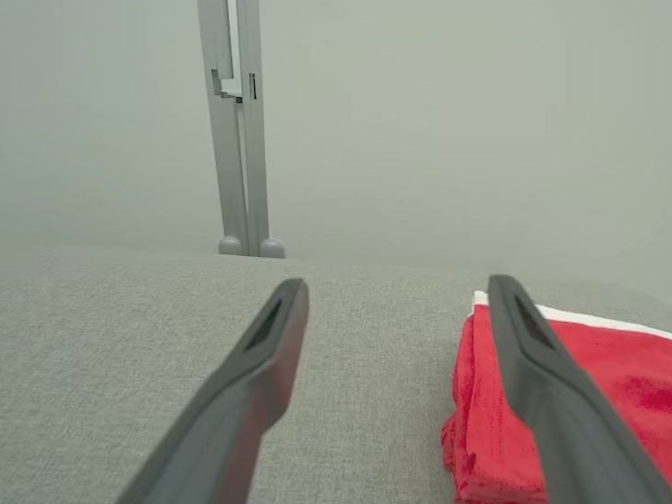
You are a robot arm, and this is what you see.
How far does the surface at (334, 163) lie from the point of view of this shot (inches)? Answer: Roughly 27.8 in from the viewpoint.
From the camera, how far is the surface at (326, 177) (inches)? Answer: I'd say 28.3 in.
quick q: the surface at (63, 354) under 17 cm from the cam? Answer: Nope.
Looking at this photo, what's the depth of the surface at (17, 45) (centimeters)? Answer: The depth is 67.3 cm.
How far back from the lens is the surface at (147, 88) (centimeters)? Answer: Around 68.2 cm.
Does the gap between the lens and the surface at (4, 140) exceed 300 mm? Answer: Yep.
